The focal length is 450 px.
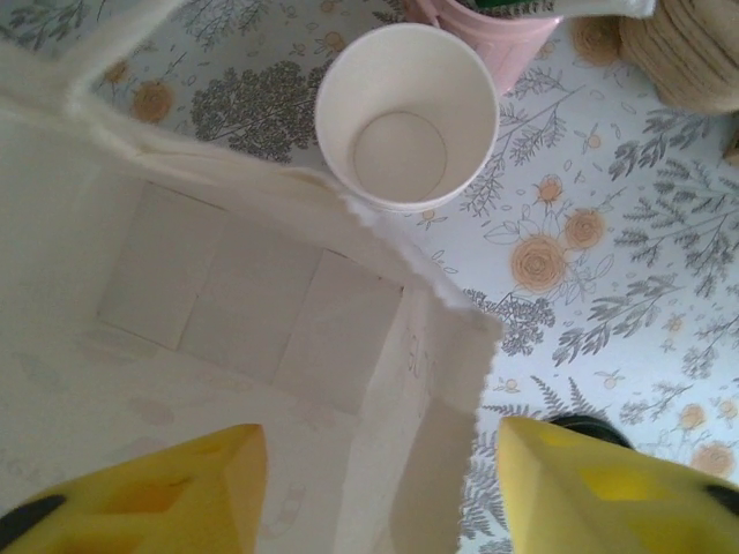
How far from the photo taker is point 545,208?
1.085 feet

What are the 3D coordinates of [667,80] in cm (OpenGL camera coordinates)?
(18.3, 12.3, -27.6)

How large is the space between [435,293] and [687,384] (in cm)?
20.0

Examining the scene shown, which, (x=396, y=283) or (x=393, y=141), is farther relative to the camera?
(x=396, y=283)

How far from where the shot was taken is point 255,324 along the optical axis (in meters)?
0.336

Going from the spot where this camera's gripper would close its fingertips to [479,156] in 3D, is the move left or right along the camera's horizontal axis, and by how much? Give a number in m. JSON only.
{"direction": "right", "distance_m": 0.051}

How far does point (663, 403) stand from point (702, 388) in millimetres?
31

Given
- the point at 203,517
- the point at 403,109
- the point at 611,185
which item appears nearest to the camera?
the point at 203,517

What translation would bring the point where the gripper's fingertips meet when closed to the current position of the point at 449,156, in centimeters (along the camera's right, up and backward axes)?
(4.9, 11.5, -20.3)

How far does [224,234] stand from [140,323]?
0.093 m

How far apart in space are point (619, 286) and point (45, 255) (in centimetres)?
43.1

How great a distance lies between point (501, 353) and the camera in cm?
33.4

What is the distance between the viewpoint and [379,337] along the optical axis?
335 millimetres

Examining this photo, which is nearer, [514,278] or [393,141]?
[393,141]

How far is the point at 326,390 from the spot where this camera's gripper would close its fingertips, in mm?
251

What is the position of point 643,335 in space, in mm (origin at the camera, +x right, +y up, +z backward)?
(201, -43, -332)

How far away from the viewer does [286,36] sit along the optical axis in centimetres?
33.1

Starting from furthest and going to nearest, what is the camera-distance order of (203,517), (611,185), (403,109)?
(611,185) → (403,109) → (203,517)

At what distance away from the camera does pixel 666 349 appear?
0.332 m

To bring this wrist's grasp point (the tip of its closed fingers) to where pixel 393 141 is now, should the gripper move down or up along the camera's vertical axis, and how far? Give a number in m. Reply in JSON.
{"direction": "up", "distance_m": 0.127}

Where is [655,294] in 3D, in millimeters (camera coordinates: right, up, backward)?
(209, -13, -331)

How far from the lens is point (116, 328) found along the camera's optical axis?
13.30 inches

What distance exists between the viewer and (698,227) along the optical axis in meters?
0.329

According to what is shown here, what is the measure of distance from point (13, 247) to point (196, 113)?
171 millimetres

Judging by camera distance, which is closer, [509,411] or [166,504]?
[166,504]

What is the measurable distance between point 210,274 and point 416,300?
15.4 cm

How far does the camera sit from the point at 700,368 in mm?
331
